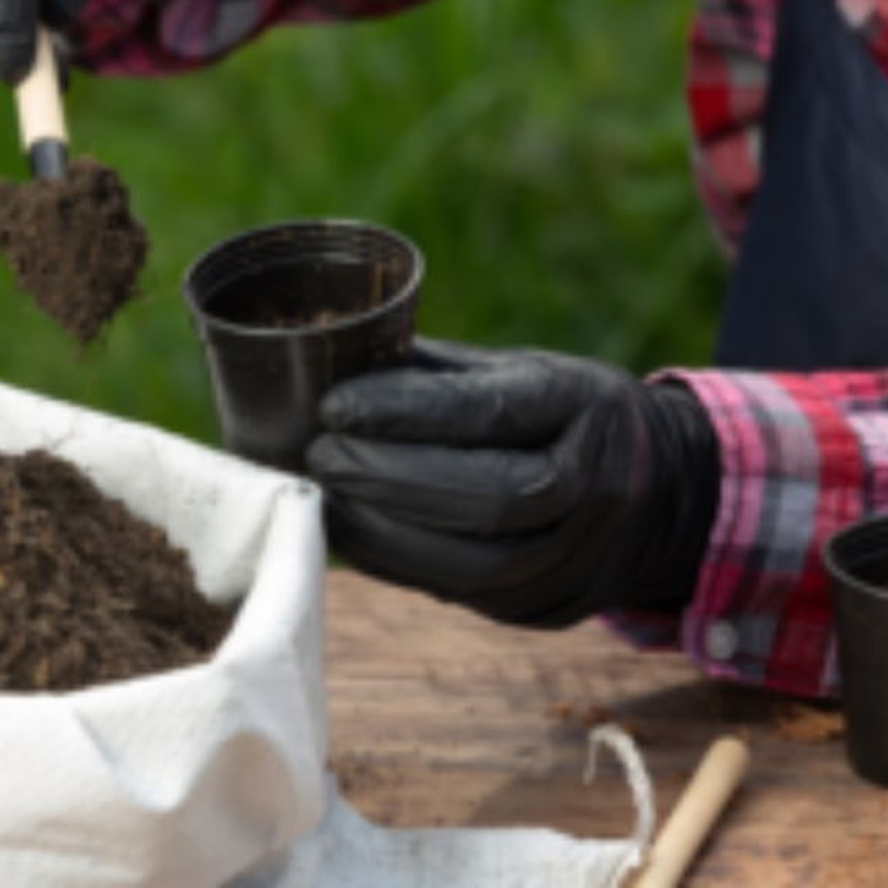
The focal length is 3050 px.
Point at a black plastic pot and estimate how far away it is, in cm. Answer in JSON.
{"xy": [298, 326], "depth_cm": 112.8}
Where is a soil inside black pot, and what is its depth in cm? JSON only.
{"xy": [304, 295], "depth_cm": 112.7}
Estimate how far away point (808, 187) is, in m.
1.328
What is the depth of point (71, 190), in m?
1.102
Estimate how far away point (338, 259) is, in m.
1.118
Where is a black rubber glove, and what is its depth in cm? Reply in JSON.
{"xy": [520, 483], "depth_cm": 109.1}
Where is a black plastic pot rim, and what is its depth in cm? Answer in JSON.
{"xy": [315, 329], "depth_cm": 104.9}
